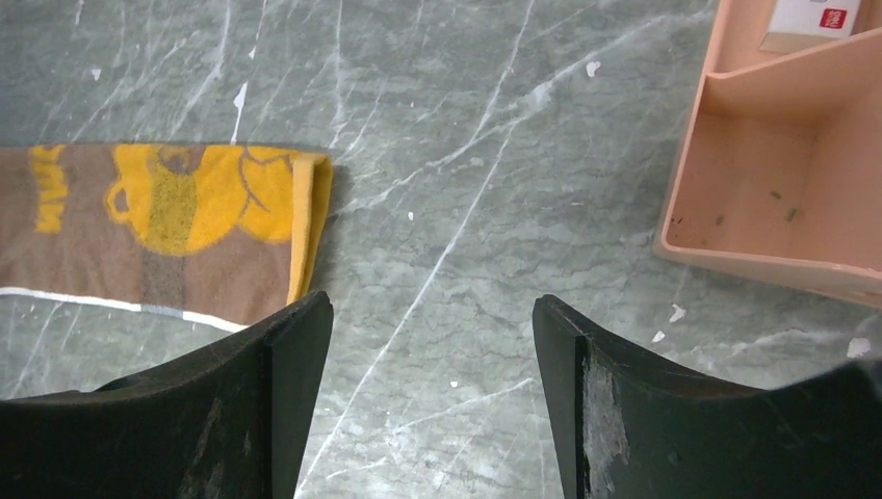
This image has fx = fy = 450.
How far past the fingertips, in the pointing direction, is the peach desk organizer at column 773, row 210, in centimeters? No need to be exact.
Roughly 8cm ahead of the tips.
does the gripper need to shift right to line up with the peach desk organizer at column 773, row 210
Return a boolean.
true
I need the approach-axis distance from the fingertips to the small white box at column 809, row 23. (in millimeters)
The small white box at column 809, row 23 is 118mm ahead.
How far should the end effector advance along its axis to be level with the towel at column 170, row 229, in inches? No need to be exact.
6in from the fingertips.
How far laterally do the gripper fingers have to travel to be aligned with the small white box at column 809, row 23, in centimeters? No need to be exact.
Close to 16cm right.
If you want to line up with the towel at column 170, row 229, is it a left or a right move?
left
